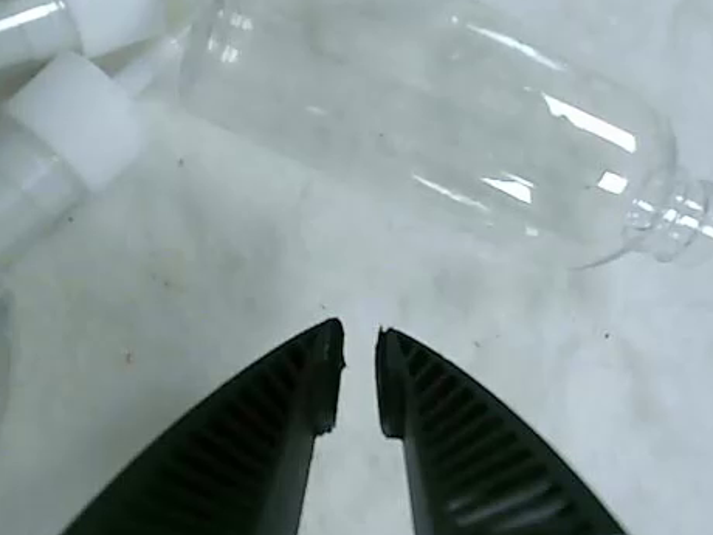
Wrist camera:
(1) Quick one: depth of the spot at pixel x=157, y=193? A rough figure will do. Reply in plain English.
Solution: Looking through the camera, the spot at pixel x=157, y=193 is about 6 inches away.
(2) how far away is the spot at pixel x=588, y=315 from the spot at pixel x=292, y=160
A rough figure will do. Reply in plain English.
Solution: Taking depth into account, the spot at pixel x=292, y=160 and the spot at pixel x=588, y=315 are 3 inches apart.
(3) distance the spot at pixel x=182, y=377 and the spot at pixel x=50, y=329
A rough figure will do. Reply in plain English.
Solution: The spot at pixel x=50, y=329 lies at a distance from the spot at pixel x=182, y=377 of about 1 inch.
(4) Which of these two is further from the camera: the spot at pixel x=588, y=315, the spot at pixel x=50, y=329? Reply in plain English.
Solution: Depth comparison of the spot at pixel x=588, y=315 and the spot at pixel x=50, y=329: the farther is the spot at pixel x=588, y=315.
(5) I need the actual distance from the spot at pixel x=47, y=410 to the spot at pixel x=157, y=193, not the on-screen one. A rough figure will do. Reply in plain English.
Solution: A string stretched from the spot at pixel x=47, y=410 to the spot at pixel x=157, y=193 would measure 2 inches.
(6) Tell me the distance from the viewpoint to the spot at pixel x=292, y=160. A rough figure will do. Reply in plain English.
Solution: The distance from the camera to the spot at pixel x=292, y=160 is 7 inches.
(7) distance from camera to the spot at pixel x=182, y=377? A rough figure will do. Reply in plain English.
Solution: The distance between the camera and the spot at pixel x=182, y=377 comes out to 6 inches.
